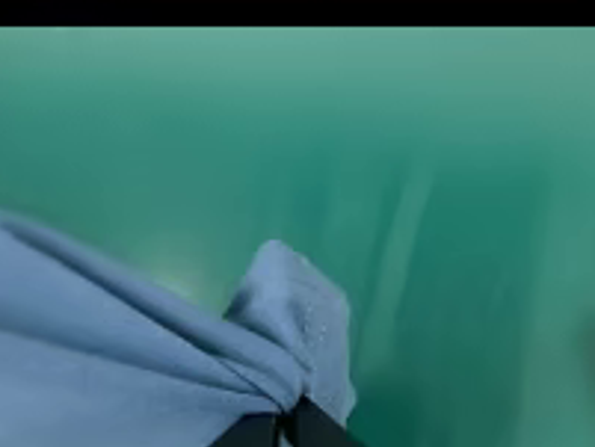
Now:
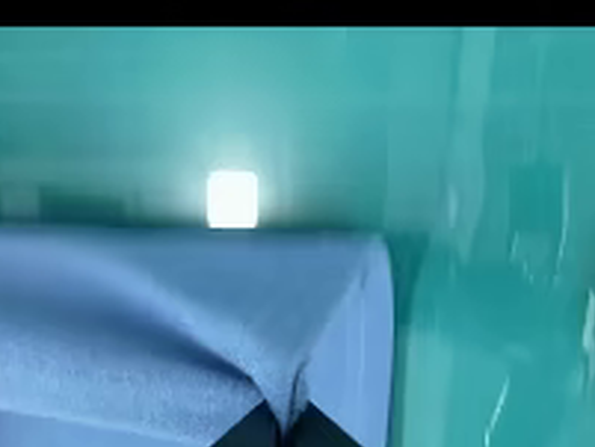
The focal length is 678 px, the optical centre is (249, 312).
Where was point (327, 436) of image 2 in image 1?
on the gripper
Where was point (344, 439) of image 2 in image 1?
on the gripper
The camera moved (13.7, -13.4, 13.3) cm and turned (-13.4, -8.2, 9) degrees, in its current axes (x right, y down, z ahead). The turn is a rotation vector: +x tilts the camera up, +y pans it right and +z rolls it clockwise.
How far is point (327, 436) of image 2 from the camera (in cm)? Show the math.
In image 1: it moves with the camera, so can't triangulate
Estimated depth: about 14.0 cm
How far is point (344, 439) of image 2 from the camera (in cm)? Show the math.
In image 1: it moves with the camera, so can't triangulate
Estimated depth: about 13.8 cm
